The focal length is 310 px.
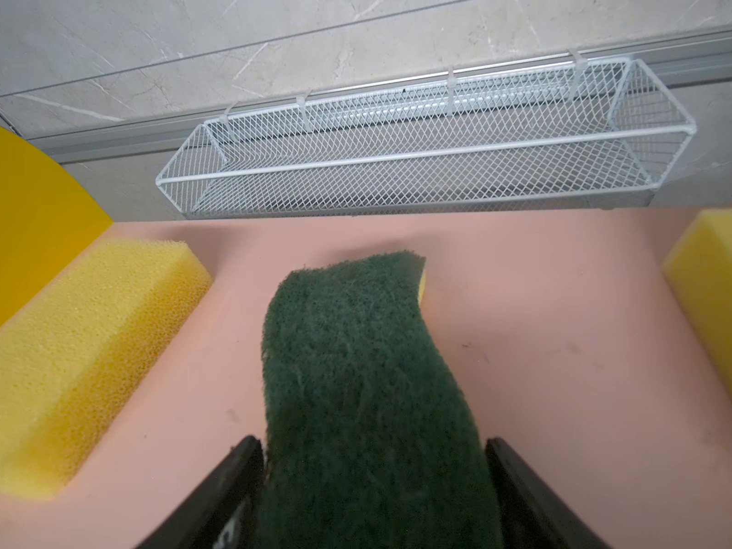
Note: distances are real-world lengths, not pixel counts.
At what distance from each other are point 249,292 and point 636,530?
0.179m

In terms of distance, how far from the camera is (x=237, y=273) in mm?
188

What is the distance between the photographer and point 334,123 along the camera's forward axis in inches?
13.19

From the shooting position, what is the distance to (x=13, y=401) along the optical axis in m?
0.122

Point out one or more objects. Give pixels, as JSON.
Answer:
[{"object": "wavy dark-green scourer", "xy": [362, 370]}]

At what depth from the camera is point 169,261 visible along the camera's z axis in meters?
0.164

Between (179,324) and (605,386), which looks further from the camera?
(179,324)

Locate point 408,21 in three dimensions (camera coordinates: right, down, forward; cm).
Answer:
(3.9, -21.8, 28.3)

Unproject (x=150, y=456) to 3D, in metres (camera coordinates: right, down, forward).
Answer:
(-0.087, 0.069, 0.126)

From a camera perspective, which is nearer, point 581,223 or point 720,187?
point 581,223

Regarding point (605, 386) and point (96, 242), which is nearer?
point (605, 386)

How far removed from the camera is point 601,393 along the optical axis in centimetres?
10.7

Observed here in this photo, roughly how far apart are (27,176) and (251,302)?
18.1 centimetres

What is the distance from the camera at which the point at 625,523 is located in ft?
0.280

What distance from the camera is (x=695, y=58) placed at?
24.9cm

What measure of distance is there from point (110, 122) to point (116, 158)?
0.153 ft

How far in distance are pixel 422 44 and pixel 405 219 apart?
0.669 ft

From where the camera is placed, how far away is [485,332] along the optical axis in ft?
0.432
